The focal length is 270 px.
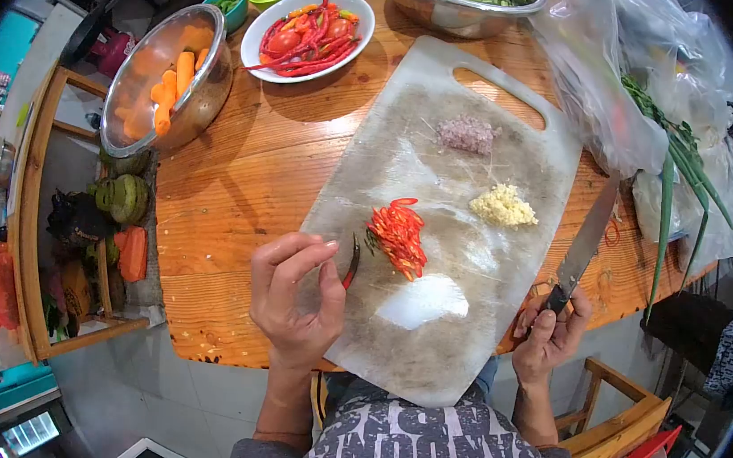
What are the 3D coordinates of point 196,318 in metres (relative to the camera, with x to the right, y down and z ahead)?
(-0.219, 0.113, 0.290)

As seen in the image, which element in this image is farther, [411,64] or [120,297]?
[120,297]

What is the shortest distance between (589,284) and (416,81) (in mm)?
325

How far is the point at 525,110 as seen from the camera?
27.0cm

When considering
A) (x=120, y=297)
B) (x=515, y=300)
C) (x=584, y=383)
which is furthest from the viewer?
(x=120, y=297)

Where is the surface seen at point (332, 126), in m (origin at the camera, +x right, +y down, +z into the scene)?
(-0.037, -0.116, 0.291)

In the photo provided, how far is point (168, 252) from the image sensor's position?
0.976ft

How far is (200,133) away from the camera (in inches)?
11.79

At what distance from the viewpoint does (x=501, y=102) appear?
0.275m

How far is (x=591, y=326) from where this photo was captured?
0.816 feet

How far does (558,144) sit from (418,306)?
0.251 m

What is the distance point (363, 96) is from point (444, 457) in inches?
15.05

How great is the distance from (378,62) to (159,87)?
1.054ft

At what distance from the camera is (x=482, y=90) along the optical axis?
277 millimetres

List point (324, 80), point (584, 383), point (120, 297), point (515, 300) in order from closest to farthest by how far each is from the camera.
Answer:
point (515, 300), point (324, 80), point (584, 383), point (120, 297)

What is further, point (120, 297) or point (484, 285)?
point (120, 297)

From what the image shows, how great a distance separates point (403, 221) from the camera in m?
0.259

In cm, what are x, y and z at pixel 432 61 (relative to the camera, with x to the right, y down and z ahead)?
(7.9, -19.8, 27.4)

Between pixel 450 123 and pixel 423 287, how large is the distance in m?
0.170

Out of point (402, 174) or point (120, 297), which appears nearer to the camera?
point (402, 174)

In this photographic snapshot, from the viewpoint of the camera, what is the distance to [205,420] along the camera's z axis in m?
0.964

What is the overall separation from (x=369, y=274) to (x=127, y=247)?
1.436 meters

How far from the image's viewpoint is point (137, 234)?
3.212ft
